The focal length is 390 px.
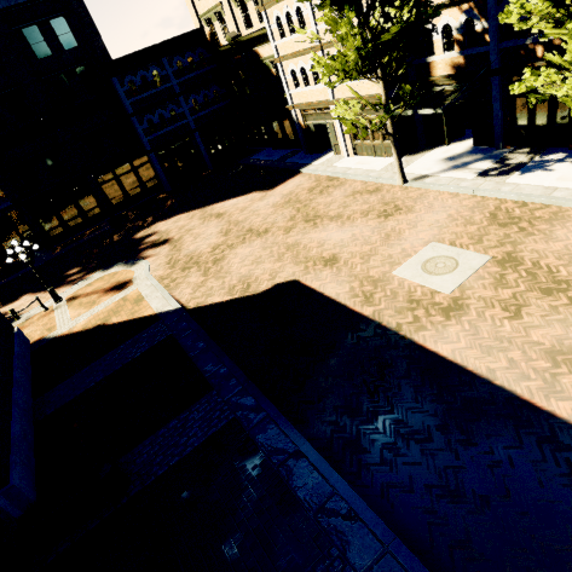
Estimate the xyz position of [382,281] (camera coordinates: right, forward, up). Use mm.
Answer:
(3063, 12573, 186)

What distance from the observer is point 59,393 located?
12873mm

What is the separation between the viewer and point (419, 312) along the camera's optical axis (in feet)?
36.0

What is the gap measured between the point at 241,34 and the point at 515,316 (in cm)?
2513

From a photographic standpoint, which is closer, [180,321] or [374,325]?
[374,325]

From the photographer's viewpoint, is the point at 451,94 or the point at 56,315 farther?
the point at 56,315

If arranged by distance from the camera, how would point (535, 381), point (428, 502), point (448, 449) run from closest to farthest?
point (428, 502)
point (448, 449)
point (535, 381)

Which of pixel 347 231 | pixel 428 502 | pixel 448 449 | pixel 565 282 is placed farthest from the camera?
pixel 347 231

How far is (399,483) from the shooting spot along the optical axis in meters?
7.59

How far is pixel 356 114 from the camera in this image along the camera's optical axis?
16171mm

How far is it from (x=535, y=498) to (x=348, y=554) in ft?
10.4

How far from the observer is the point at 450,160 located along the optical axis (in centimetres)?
1792

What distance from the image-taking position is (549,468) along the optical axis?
7.07 meters

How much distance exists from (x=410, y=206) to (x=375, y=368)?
8530mm

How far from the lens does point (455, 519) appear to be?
6883 mm

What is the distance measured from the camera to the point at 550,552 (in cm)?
621

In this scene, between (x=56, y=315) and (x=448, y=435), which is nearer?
(x=448, y=435)

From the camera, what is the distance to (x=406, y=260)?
42.8ft

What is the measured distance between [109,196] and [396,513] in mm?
28700

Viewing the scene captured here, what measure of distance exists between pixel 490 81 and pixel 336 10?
731 cm

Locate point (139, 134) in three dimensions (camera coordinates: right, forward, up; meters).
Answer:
(-11.04, 27.92, 11.41)

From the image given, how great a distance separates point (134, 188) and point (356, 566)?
29199 mm

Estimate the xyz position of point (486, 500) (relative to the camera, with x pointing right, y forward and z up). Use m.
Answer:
(3.36, 6.97, -3.58)
